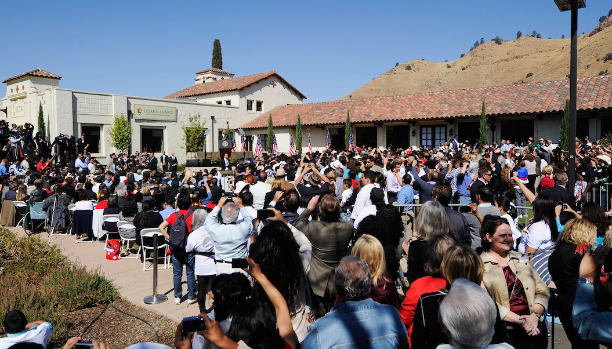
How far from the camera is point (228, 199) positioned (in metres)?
5.38

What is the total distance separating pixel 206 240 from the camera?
5.56m

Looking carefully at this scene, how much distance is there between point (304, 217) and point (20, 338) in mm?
2921

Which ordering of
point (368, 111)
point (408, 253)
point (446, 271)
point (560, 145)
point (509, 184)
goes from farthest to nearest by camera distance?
point (368, 111) → point (560, 145) → point (509, 184) → point (408, 253) → point (446, 271)

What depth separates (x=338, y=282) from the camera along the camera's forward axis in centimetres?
261

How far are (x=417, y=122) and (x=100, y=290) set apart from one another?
23.9 metres

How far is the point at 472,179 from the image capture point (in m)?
10.1

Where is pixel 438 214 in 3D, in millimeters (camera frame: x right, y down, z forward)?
(1310, 392, 4180)

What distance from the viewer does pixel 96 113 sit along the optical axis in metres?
30.3

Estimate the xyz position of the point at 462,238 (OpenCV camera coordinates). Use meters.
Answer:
(1.80, 0.74, 4.88)

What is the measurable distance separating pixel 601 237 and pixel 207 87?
40.3m

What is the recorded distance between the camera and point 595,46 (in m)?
76.3

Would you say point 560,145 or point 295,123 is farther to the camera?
point 295,123

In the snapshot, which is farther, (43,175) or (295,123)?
(295,123)

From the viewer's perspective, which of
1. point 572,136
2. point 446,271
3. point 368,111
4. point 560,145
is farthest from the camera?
point 368,111

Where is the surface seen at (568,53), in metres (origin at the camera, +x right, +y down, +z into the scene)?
(49.31, -22.83, 80.45)

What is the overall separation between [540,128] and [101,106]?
28.5m

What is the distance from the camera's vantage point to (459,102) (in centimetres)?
2725

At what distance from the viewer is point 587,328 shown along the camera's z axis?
7.37 ft

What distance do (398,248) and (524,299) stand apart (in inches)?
64.9

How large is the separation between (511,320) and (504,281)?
0.28 m

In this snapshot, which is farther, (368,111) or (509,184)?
(368,111)

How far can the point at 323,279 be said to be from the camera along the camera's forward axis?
412 cm
